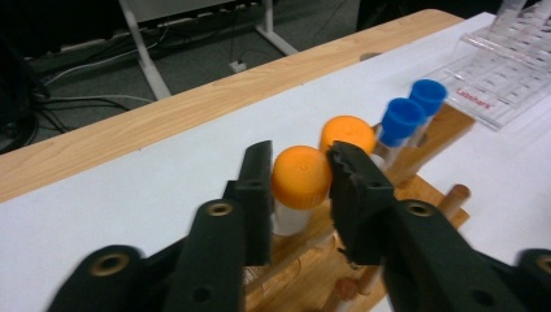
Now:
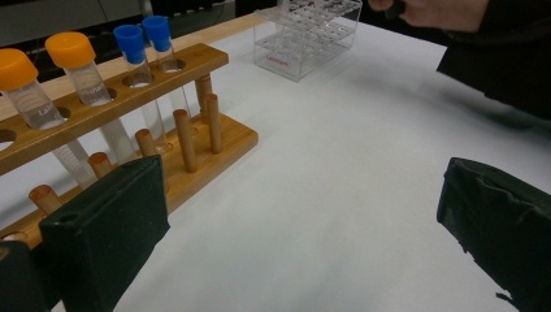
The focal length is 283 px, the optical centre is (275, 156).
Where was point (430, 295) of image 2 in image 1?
out of view
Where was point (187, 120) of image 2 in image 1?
hidden
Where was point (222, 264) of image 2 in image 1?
out of view
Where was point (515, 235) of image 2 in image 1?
on the gripper
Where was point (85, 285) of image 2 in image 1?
on the gripper
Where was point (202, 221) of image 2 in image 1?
out of view
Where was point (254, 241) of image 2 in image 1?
out of view
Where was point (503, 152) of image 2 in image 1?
out of view
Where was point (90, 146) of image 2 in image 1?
hidden
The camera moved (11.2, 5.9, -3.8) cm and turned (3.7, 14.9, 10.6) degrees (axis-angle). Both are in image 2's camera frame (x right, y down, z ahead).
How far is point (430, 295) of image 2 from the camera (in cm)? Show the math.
Match in image 1: out of view, so can't triangulate
Estimated depth ~ 18.6 cm
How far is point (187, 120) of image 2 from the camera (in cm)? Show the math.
Match in image 1: hidden, so can't triangulate
Estimated depth ~ 20.3 cm
